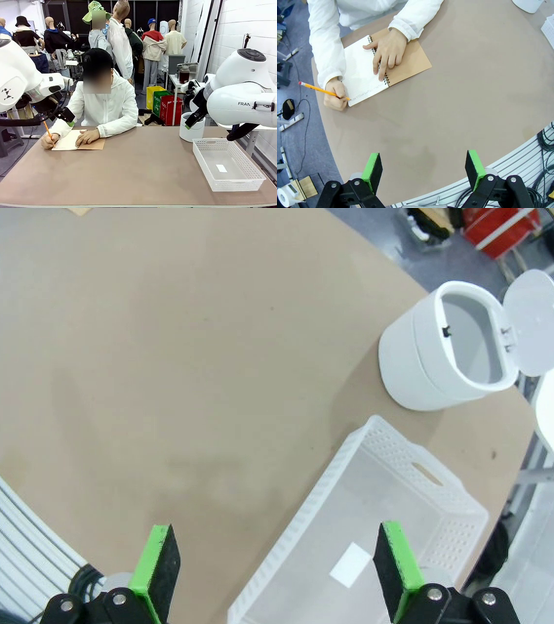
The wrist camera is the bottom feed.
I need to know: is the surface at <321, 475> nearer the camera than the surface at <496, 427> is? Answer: yes
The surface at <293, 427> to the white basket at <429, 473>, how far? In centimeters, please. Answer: The straight-line distance between the surface at <293, 427> and the white basket at <429, 473> is 18.5 cm.
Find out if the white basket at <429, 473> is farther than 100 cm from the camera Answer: no
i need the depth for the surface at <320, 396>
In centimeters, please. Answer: Seen from the camera, the surface at <320, 396> lies at a depth of 44.3 cm.
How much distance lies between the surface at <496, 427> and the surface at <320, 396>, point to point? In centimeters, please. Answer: The surface at <496, 427> and the surface at <320, 396> are 31.4 cm apart.
